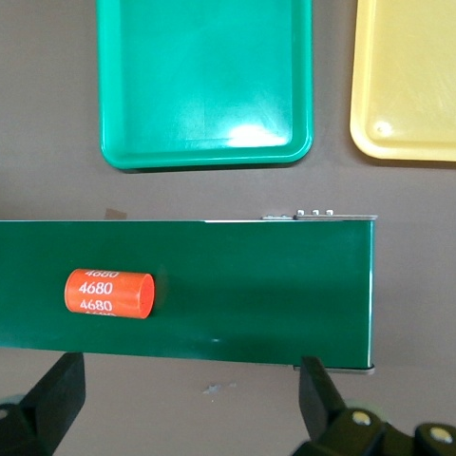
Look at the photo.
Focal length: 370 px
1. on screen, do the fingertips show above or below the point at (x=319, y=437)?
In the picture, the fingertips are above the point at (x=319, y=437).
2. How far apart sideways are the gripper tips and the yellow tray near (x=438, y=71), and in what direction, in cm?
25.6 cm to the right to line up with the yellow tray near (x=438, y=71).
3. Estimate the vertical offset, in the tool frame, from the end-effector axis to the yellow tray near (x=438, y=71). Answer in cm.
In the gripper frame, the vertical correction needed to align with the yellow tray near (x=438, y=71) is 20.6 cm up.
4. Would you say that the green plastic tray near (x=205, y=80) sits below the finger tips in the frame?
No.
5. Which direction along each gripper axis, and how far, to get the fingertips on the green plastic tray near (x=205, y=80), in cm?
The TCP reaches the green plastic tray near (x=205, y=80) after a tool-frame translation of 0.4 cm to the left, 20.8 cm up and 31.0 cm forward.
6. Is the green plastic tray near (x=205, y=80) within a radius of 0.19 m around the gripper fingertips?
no
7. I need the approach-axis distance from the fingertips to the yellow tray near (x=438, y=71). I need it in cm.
The yellow tray near (x=438, y=71): 26.3 cm.
